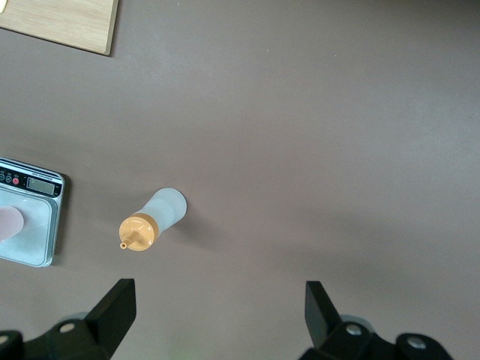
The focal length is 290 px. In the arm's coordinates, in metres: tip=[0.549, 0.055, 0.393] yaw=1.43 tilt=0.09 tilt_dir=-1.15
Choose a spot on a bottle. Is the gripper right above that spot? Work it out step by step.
Bottle: at (166, 209)
Going straight down, the gripper lands at: (249, 179)
Offset right in the picture ≈ -0.138 m
Offset up in the picture ≈ -0.040 m
Picture right, in the arm's axes = (cos(yaw), sin(yaw)) = (cos(1.43), sin(1.43)) = (0.140, 0.990)
Picture up, in the arm's axes = (-sin(yaw), cos(yaw)) = (-0.990, 0.140)
Move = offset right × picture right + offset up × picture up = -0.138 × (0.140, 0.990) + (-0.040) × (-0.990, 0.140) = (0.020, -0.142) m
Target = tip + move = (0.549, 0.055) + (0.020, -0.142) = (0.569, -0.087) m
Length of the move = √(0.020² + (-0.142)²) = 0.143 m
Lined up (within 0.02 m)? 0.143 ≥ 0.02, so no
